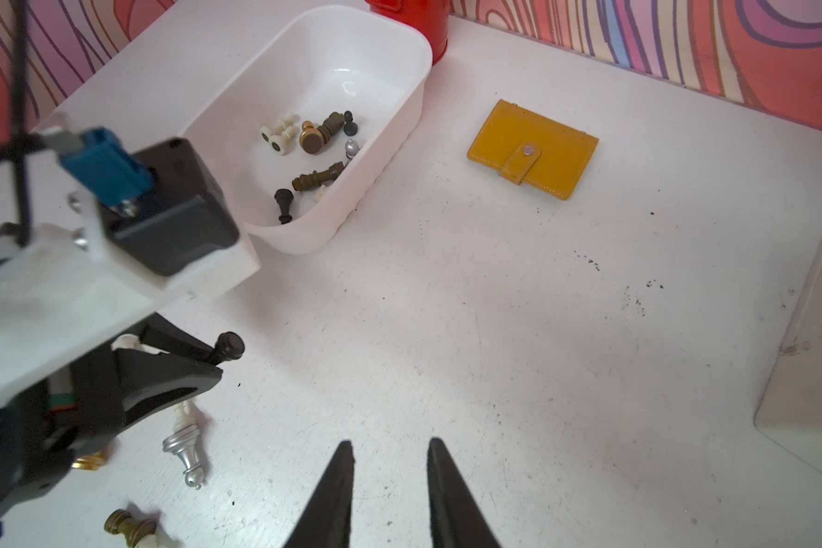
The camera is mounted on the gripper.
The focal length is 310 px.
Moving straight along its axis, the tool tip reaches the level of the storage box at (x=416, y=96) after 0.275m.
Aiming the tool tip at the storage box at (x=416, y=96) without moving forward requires 0.020m right and 0.099m up.
